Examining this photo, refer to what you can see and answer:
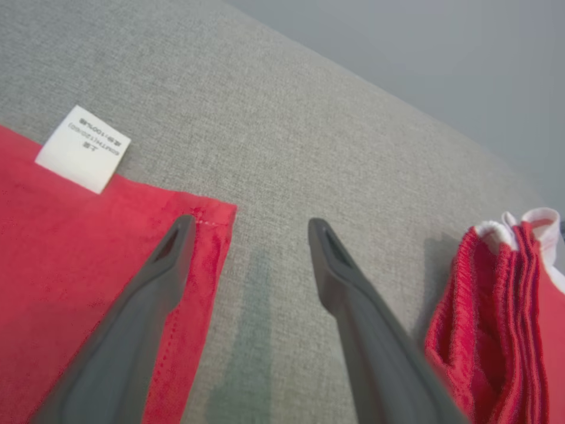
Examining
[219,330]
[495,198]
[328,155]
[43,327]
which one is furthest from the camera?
[495,198]

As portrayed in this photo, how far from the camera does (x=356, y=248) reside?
16.4 centimetres

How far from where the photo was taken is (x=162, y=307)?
0.074 m

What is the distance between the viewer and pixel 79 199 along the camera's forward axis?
0.342 feet

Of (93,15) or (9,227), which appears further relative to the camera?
(93,15)

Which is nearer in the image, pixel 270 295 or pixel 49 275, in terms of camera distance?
pixel 49 275

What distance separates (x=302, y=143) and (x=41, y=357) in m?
0.160

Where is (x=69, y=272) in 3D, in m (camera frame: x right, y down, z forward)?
(-0.077, 0.022, 0.096)

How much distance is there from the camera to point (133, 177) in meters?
0.122

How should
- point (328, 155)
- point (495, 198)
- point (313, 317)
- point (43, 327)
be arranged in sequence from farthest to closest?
point (495, 198) → point (328, 155) → point (313, 317) → point (43, 327)

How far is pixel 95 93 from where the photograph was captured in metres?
0.131

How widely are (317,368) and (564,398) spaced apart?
108 mm

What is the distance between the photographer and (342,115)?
0.217 m

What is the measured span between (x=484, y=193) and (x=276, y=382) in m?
0.246

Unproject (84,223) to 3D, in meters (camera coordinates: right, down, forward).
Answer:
(-0.076, 0.004, 0.104)

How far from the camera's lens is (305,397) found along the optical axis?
119 mm

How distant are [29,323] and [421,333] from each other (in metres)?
0.176

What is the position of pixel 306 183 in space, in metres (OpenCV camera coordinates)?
(0.013, -0.017, 0.168)

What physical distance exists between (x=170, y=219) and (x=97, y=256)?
31 millimetres

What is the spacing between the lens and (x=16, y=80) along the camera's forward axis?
116 mm

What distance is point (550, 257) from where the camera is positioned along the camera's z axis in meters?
0.183

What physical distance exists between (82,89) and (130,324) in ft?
0.411

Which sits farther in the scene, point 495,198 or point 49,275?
point 495,198
